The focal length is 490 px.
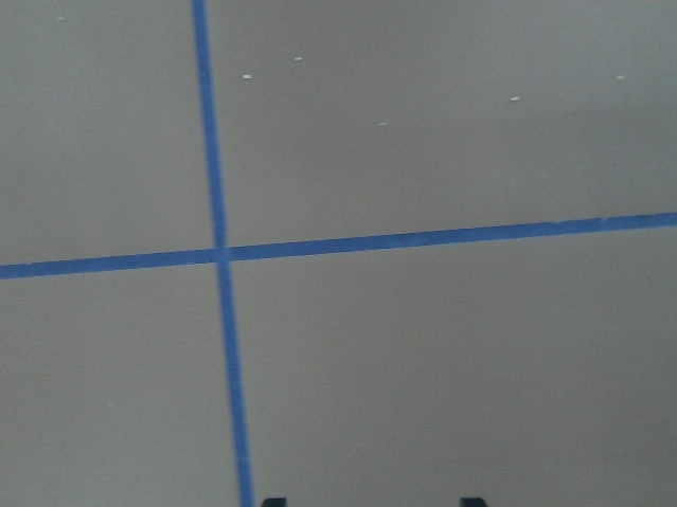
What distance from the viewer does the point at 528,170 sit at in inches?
13.51

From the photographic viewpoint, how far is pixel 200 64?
35.3 centimetres

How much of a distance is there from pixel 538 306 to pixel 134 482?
0.304m

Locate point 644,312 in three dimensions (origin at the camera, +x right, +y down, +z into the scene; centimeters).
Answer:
(21.0, 4.1, 33.7)

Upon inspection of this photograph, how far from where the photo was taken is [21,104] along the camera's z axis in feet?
1.167

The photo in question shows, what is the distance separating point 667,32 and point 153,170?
1.239 feet

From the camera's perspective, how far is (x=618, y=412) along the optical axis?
1.092 ft

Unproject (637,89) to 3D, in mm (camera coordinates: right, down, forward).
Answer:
(210, -115, 344)

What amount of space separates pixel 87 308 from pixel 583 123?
1.218 ft

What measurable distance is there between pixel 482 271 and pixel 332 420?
0.146 metres

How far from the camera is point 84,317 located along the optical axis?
0.345 meters

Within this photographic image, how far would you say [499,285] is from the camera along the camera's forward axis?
339 millimetres

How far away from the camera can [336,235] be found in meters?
0.344

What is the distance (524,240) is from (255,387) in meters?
0.212

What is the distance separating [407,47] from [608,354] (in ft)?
0.838

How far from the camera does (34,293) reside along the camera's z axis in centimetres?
34.7

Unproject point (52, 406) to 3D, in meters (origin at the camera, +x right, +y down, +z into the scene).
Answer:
(-0.200, 0.107, 0.342)

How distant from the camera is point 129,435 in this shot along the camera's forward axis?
0.340 metres
